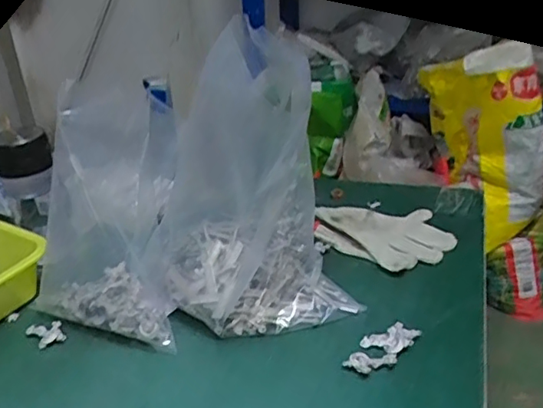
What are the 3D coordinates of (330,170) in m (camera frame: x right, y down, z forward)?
(0.212, -0.119, 2.026)

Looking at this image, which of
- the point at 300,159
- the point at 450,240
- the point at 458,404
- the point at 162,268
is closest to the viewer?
the point at 458,404

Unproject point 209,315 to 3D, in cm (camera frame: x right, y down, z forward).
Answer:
(-6.8, 12.4, 63.2)

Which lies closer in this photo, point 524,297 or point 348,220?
point 348,220

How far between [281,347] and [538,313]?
147.0 cm

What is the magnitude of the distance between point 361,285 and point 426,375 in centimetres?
15.1

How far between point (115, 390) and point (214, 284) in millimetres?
154

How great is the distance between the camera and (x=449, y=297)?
0.684m

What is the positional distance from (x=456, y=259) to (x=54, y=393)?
50.5 cm

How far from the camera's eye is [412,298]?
67.1 cm

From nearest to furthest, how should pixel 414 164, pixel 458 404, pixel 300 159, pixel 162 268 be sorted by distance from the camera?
pixel 458 404, pixel 300 159, pixel 162 268, pixel 414 164

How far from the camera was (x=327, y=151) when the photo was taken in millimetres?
2014

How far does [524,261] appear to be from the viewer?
1.818 meters

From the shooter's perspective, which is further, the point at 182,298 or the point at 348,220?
the point at 348,220

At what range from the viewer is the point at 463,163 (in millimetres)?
1995

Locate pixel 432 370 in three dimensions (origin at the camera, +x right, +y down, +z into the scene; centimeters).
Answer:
(16.2, 16.8, 57.3)

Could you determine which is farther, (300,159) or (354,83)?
(354,83)

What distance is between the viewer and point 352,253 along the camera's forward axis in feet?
2.514

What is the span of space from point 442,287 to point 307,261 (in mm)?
170

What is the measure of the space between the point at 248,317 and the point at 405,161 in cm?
150.2

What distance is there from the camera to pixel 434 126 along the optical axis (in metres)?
2.106

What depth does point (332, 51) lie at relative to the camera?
238.2cm

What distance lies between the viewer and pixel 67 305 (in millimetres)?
656
